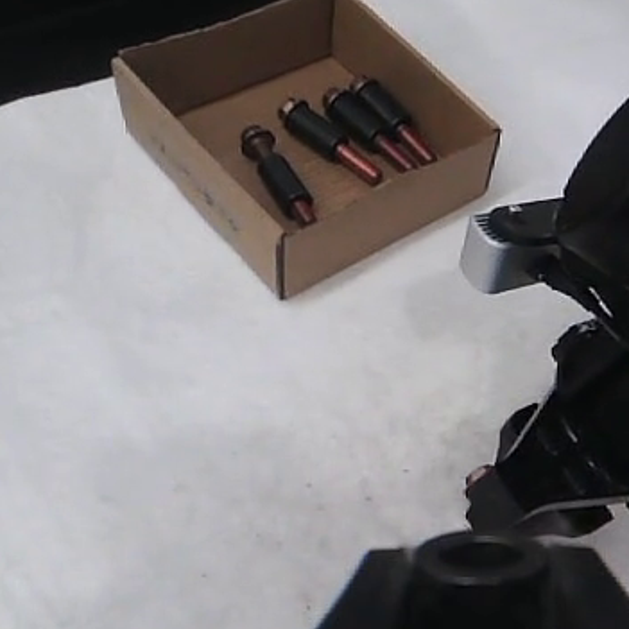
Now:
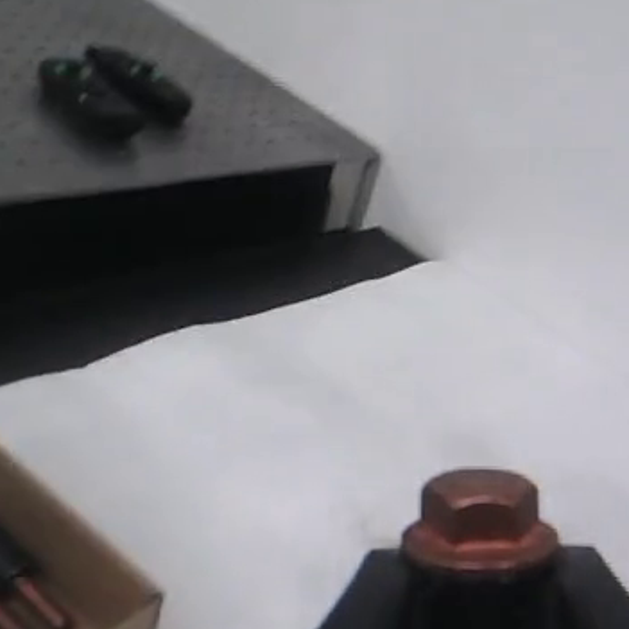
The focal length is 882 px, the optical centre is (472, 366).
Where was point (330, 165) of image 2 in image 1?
out of view
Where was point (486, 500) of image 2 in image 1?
moved
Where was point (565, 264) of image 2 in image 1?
out of view
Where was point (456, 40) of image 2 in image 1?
out of view
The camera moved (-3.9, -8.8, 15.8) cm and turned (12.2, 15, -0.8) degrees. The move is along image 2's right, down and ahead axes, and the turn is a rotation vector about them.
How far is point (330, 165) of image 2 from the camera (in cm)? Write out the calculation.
Match in image 1: out of view, so can't triangulate
Depth by eye ≈ 61.5 cm
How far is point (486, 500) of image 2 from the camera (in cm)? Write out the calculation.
Match in image 1: it moved, so can't triangulate
Depth by eye ≈ 10.4 cm
